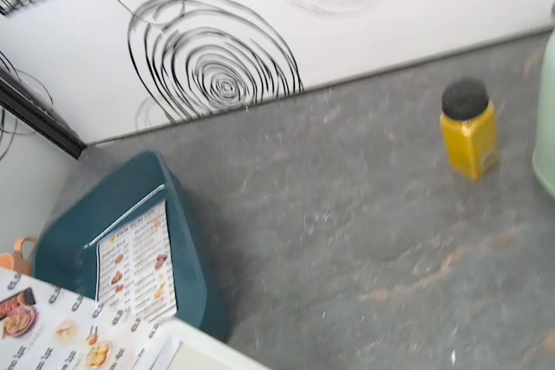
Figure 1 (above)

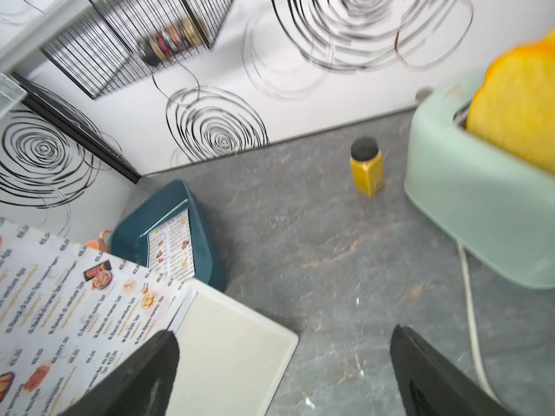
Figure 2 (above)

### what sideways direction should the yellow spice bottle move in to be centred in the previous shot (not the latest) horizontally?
left

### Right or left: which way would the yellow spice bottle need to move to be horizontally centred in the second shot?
left

